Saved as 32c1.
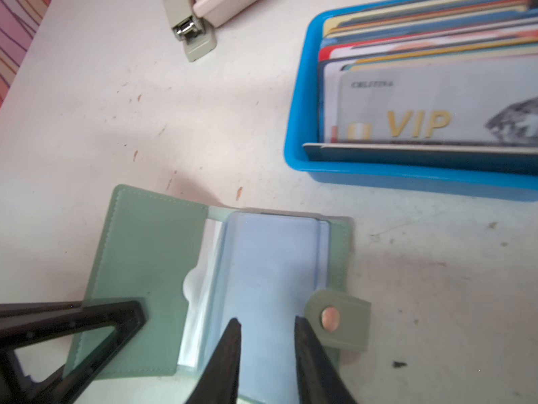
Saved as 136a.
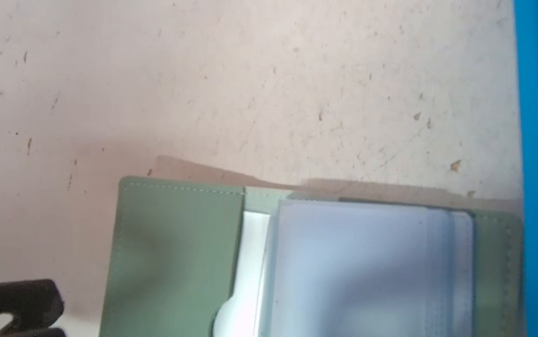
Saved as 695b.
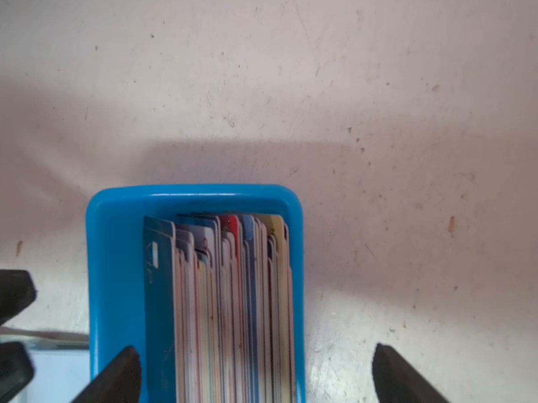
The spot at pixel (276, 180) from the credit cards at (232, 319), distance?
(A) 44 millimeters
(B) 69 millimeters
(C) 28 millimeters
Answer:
(B)
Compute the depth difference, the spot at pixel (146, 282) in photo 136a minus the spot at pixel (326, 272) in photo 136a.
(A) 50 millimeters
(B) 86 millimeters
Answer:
(A)
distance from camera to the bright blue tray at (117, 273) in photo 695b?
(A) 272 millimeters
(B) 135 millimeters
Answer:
(B)
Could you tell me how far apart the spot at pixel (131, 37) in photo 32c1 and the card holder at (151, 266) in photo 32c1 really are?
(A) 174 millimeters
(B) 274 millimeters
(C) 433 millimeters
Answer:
(B)
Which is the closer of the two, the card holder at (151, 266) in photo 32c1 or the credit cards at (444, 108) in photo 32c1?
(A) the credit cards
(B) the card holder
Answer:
(A)
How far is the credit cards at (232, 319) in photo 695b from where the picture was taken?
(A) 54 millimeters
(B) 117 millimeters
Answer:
(B)
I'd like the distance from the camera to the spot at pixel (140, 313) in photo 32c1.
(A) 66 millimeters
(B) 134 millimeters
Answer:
(B)
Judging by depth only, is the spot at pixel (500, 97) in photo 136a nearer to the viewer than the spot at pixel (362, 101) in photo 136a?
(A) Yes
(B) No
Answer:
(A)
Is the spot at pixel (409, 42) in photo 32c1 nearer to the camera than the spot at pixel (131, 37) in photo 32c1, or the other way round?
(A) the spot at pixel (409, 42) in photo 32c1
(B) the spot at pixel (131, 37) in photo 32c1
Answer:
(A)
